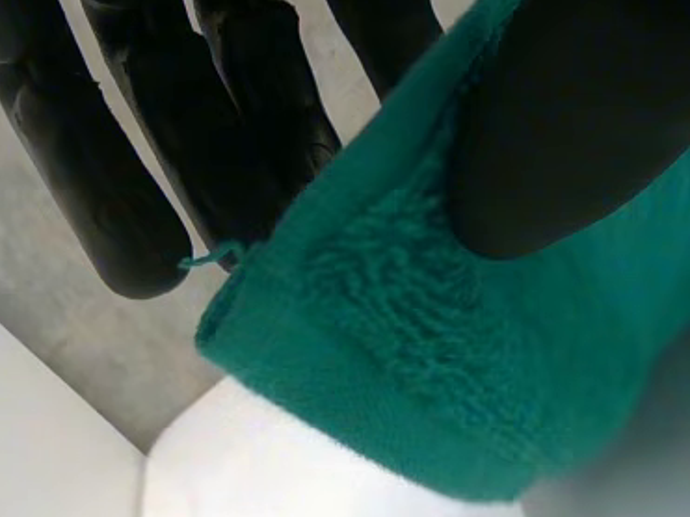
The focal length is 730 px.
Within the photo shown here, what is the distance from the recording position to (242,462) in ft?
1.923

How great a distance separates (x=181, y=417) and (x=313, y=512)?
320 mm

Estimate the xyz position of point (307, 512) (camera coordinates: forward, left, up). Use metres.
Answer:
(0.474, 0.024, -0.167)

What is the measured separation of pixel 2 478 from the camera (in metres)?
0.527

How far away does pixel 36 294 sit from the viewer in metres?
0.701

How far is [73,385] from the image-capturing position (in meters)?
0.730

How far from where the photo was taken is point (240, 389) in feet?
2.309

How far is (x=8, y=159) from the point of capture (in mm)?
665

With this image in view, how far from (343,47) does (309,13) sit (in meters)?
0.043

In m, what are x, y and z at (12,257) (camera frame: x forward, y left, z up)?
(0.688, 0.316, 0.001)

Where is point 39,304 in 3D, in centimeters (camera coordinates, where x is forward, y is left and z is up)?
(70.4, 29.7, -4.5)

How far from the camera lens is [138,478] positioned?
693 mm

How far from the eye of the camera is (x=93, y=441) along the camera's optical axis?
0.674 metres

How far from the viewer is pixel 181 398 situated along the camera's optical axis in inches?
29.69
